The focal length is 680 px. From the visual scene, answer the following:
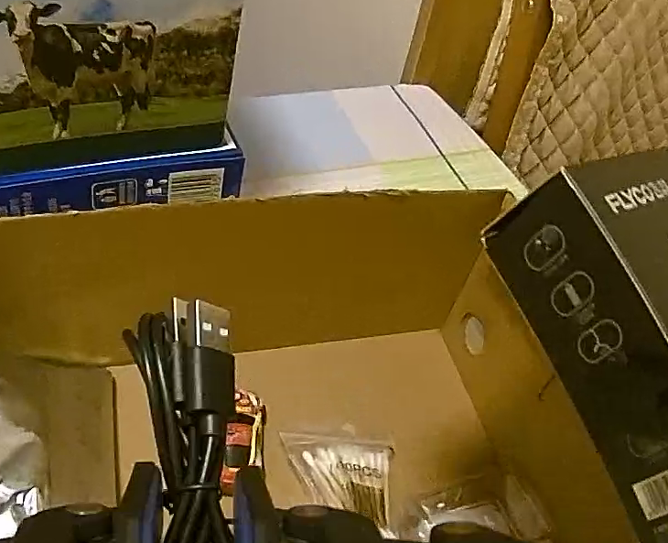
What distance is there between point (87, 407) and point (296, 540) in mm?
275

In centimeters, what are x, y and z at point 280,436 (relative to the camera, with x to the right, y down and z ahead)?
(-3.0, 9.5, 38.7)

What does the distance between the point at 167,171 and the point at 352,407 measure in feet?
0.601

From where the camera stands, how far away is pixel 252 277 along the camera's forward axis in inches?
14.52

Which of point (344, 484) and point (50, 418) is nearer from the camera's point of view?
point (50, 418)

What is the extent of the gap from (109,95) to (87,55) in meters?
0.030

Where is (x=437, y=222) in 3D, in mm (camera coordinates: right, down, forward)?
(59, -28, 384)

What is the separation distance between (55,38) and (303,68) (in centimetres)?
64.5

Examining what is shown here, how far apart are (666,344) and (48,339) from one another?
307mm

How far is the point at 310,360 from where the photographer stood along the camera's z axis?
1.408ft

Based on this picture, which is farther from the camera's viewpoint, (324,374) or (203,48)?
(324,374)

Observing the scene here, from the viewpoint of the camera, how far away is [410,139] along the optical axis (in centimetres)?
63.3

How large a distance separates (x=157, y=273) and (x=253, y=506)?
245 mm

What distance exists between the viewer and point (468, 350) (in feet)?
1.440

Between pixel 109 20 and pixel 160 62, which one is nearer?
pixel 109 20

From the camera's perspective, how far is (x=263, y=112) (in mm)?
611

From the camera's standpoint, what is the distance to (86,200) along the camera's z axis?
392mm

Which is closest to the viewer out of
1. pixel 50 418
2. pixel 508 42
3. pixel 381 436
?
pixel 50 418

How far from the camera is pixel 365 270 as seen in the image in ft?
1.293

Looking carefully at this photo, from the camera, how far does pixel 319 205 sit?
0.345 m

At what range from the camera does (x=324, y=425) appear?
399mm

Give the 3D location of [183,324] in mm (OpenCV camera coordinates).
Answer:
(-36, 13, 160)

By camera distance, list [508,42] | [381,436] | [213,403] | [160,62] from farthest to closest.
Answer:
[508,42] → [381,436] → [160,62] → [213,403]
